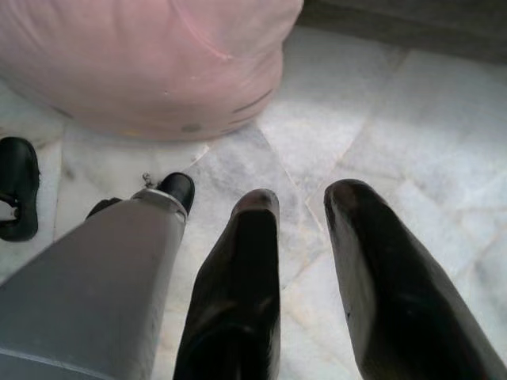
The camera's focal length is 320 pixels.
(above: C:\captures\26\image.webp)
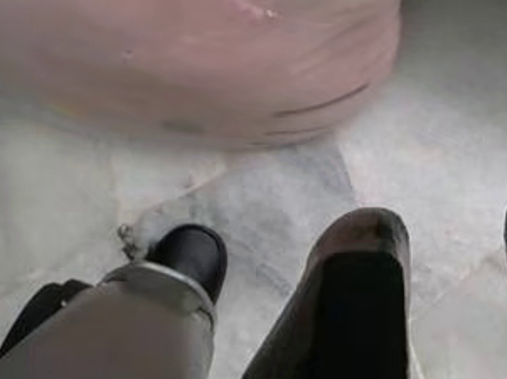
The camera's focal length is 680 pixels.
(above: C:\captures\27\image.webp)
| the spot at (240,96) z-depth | 0.44 meters. |
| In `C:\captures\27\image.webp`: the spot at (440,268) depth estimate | 0.63 meters. |
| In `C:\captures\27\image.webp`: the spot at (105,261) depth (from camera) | 0.65 meters. |
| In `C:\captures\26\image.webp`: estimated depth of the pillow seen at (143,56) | 0.35 meters. |
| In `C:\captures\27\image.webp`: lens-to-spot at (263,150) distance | 0.63 meters. |
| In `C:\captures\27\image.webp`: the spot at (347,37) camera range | 0.41 meters. |
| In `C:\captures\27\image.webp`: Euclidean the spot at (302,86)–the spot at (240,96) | 0.04 meters. |
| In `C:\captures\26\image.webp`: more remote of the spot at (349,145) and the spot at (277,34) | The spot at (349,145). |
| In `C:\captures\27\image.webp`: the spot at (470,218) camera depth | 0.62 meters. |
